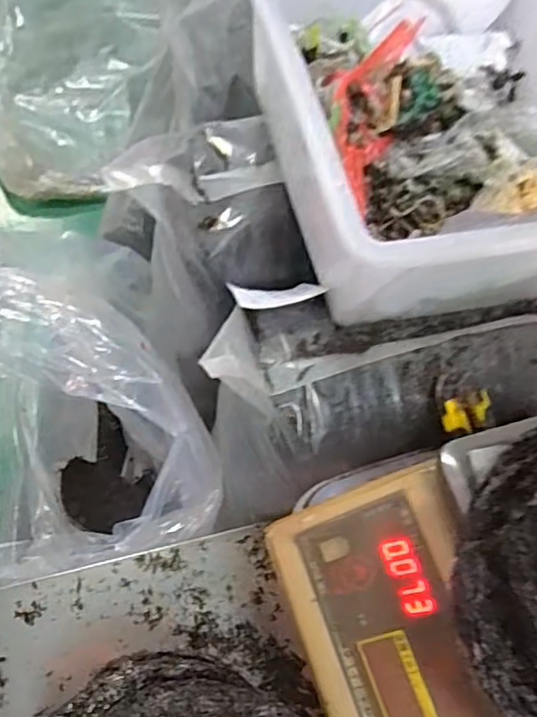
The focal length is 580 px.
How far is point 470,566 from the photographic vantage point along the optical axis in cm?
31.0

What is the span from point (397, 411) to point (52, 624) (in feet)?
1.244

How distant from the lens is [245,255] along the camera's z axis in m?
0.625

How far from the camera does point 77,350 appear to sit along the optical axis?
23.92 inches

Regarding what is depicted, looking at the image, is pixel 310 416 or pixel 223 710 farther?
pixel 310 416

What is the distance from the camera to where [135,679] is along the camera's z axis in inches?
12.60

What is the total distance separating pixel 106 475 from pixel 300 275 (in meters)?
0.546

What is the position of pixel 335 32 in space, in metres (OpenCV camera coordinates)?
(0.046, -0.280, 0.696)

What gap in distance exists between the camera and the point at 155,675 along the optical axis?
0.325m

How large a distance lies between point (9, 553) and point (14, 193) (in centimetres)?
115.8

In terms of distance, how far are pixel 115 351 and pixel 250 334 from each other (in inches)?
6.43

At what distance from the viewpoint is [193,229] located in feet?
1.974

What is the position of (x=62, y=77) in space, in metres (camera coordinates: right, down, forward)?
(-0.572, -0.679, 1.746)

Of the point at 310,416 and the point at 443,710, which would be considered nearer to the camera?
the point at 443,710

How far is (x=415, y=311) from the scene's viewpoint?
0.554 m

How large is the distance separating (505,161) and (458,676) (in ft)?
1.404

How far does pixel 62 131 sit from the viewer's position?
1701 mm

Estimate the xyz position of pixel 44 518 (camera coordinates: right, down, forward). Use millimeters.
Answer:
(-359, 257, 850)

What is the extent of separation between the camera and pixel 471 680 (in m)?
0.337

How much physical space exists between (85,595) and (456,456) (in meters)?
0.371
